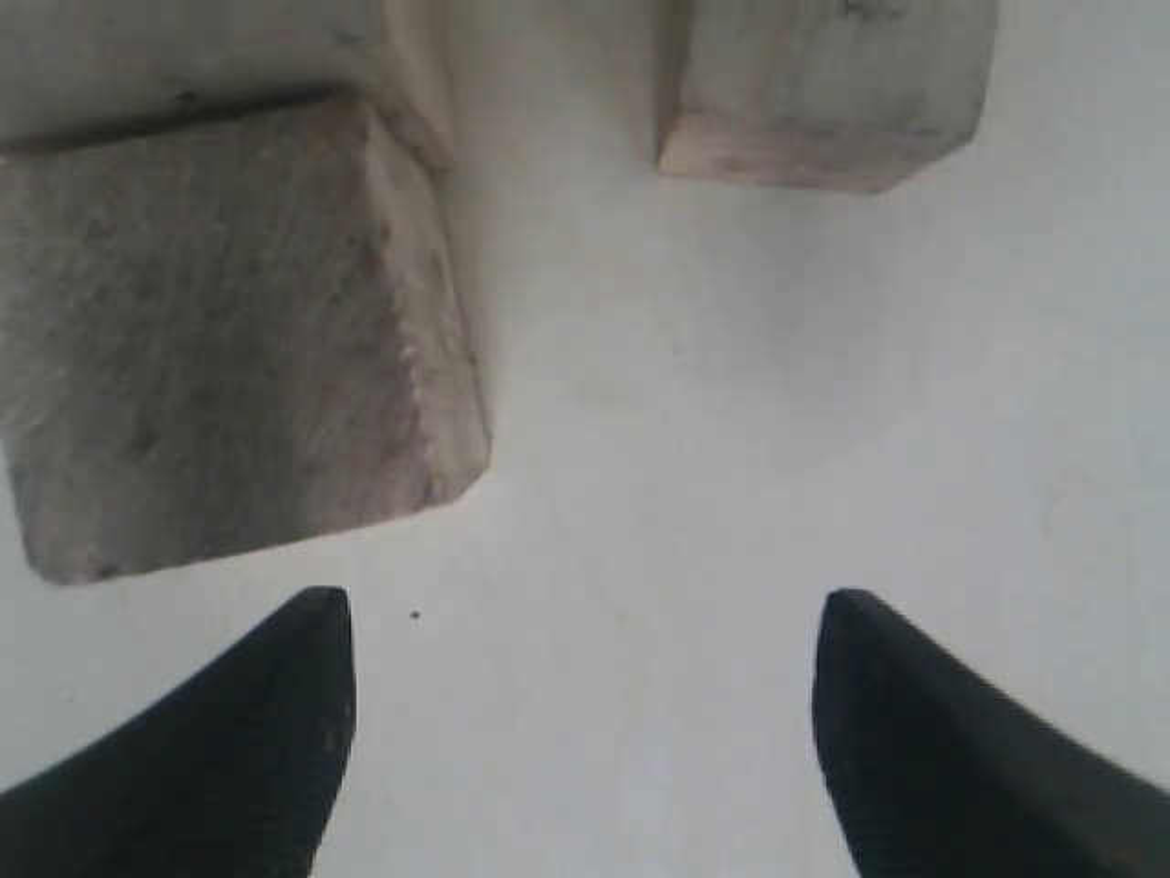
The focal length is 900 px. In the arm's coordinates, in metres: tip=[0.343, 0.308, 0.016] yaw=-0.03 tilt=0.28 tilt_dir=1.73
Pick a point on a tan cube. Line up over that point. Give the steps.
Tan cube: pixel (222, 366)
Going straight down, the gripper lands at: (586, 573)
Error right in the image ≈ -0.038 m
Error up in the image ≈ 0.036 m
Image right, in the arm's axes = (cos(yaw), sin(yaw)) = (cos(-0.03), sin(-0.03)) = (1.000, -0.030)
Image up, in the arm's axes = (-sin(yaw), cos(yaw)) = (0.030, 1.000)
Move = error right × image right + error up × image up = -0.038 × (1.000, -0.030) + 0.036 × (0.030, 1.000) = (-0.037, 0.037) m
Goal = tip + move = (0.343, 0.308) + (-0.037, 0.037) = (0.306, 0.345) m
Distance to move = √((-0.037)² + 0.037²) = 0.052 m
Lined up already (within 0.02 m)? 0.052 ≥ 0.02, so no
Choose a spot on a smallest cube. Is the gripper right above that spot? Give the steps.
Smallest cube: pixel (821, 83)
Going straight down, the gripper lands at: (586, 573)
Error right in the image ≈ 0.029 m
Error up in the image ≈ 0.073 m
Image right, in the arm's axes = (cos(yaw), sin(yaw)) = (cos(-0.03), sin(-0.03)) = (1.000, -0.030)
Image up, in the arm's axes = (-sin(yaw), cos(yaw)) = (0.030, 1.000)
Move = error right × image right + error up × image up = 0.029 × (1.000, -0.030) + 0.073 × (0.030, 1.000) = (0.031, 0.072) m
Goal = tip + move = (0.343, 0.308) + (0.031, 0.072) = (0.374, 0.380) m
Distance to move = √(0.031² + 0.072²) = 0.078 m
Lined up (within 0.02 m)? 0.078 ≥ 0.02, so no
